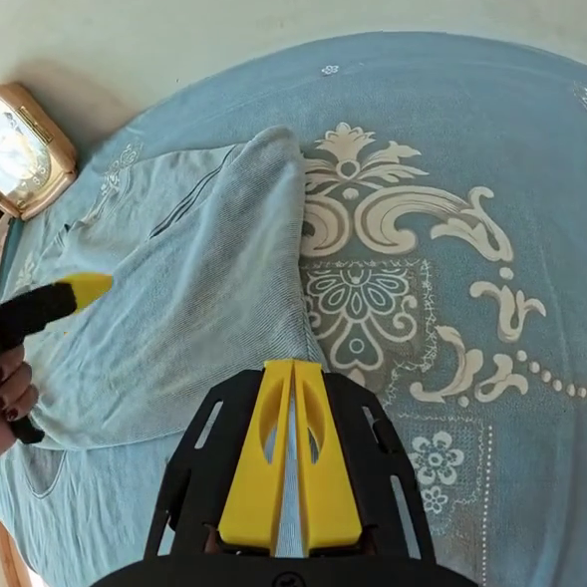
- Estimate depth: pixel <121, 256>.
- Around 30.7 centimeters.
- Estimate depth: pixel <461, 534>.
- Around 11.0 centimeters.
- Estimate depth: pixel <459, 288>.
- Around 17.6 centimeters.
